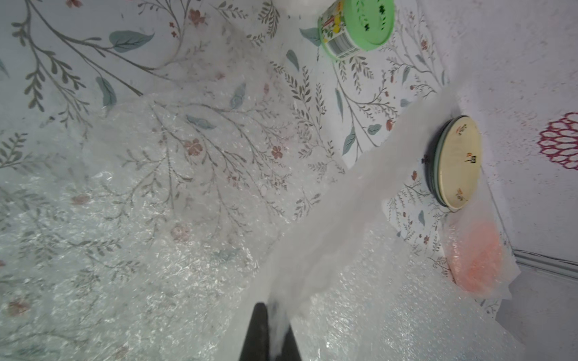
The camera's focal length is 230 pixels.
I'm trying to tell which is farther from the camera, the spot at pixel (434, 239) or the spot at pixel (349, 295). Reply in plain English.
The spot at pixel (434, 239) is deeper.
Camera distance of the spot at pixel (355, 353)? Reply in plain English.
Somewhere near 30.1 centimetres.
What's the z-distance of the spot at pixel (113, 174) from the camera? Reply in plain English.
I'd estimate 17.0 centimetres.
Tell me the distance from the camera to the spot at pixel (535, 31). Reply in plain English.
Its depth is about 36.1 centimetres.
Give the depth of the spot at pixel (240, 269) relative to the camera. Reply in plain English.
Depth: 23.1 centimetres.
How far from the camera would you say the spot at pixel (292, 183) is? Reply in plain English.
About 25.7 centimetres from the camera.
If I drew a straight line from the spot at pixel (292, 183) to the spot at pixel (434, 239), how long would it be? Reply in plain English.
Just about 32.2 centimetres.
